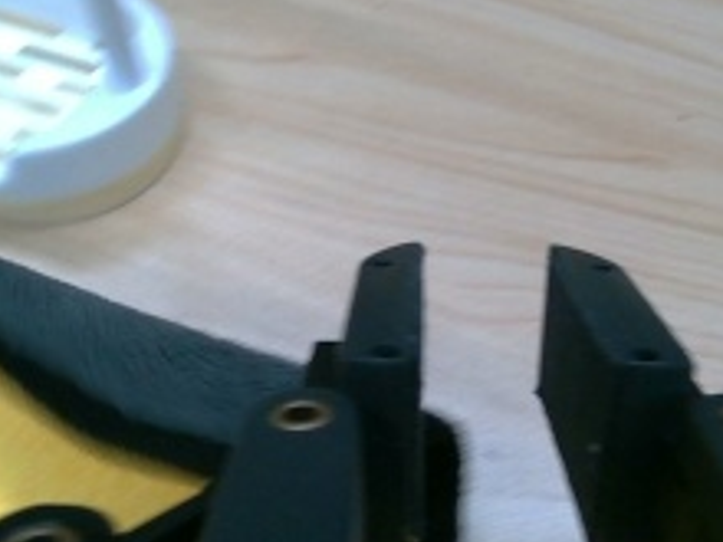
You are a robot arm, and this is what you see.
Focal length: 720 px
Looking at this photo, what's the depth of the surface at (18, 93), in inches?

7.4 in

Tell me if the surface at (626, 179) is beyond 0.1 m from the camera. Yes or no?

Yes

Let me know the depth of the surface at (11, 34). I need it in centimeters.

19.9 cm

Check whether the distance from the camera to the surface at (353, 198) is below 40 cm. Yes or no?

Yes

